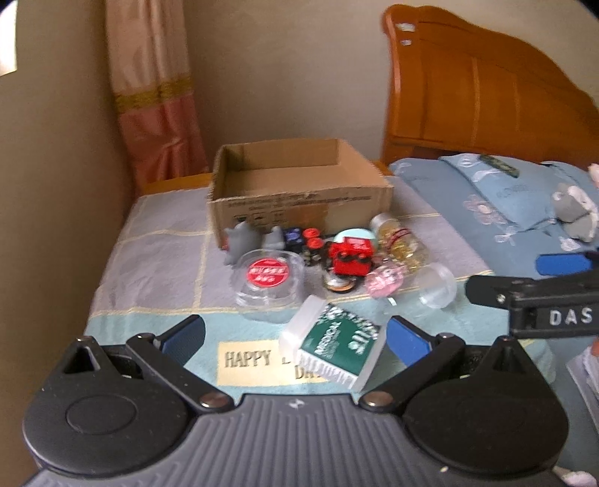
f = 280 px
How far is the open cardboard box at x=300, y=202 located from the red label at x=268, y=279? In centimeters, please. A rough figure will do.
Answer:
around 12 centimeters
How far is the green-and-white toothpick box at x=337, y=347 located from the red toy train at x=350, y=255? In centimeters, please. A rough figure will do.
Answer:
around 12 centimeters
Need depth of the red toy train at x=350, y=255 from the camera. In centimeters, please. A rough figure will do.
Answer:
around 31 centimeters
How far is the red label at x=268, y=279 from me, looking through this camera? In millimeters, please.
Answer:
around 285 millimeters
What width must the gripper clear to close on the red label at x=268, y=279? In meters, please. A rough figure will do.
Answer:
around 0.05 meters
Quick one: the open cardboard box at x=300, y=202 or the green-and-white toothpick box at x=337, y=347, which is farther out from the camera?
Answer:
the open cardboard box
